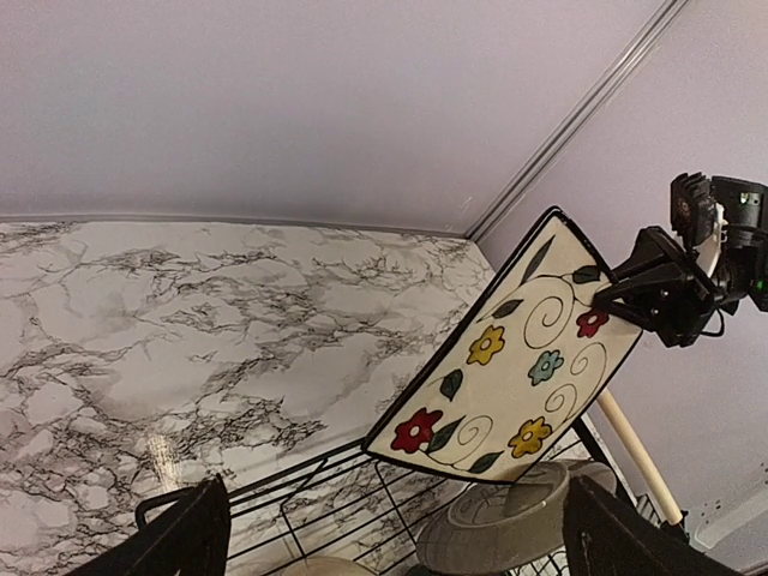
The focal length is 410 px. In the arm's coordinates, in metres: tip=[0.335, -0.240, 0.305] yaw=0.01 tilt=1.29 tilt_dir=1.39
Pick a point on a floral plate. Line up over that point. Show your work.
Floral plate: pixel (532, 353)
Where the gripper would land: (211, 572)
Offset right in the image ~ 0.161 m
Offset up in the image ~ 0.151 m
Image right, in the arm's axes = (cos(yaw), sin(yaw)) = (cos(0.01), sin(0.01)) = (1.000, 0.010)
Image up, in the arm's axes = (-sin(yaw), cos(yaw)) = (-0.010, 1.000)
Move = offset right * image right + offset up * image up = 0.161 * (1.000, 0.010) + 0.151 * (-0.010, 1.000) = (0.159, 0.153) m
New position = tip + move = (0.335, -0.240) + (0.159, 0.153) = (0.494, -0.087) m
Distance to move = sqrt(0.159**2 + 0.153**2) = 0.221 m
Already lined up (within 0.02 m)? 0.221 >= 0.02, so no
